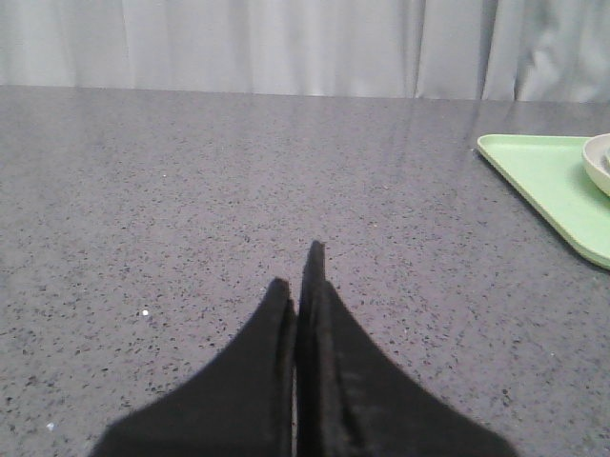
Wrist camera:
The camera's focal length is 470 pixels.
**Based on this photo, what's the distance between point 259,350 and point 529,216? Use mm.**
388

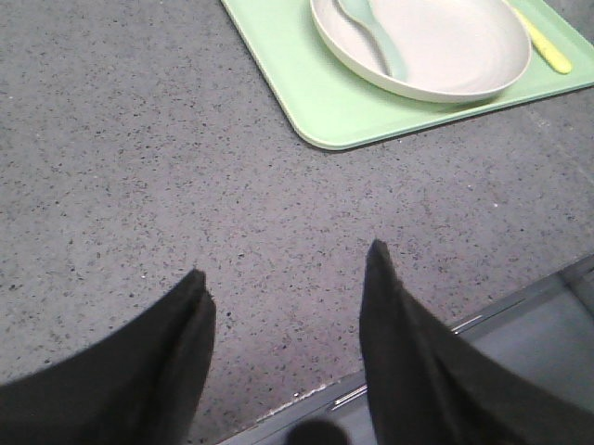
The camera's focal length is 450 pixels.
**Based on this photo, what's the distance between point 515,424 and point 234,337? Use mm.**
235

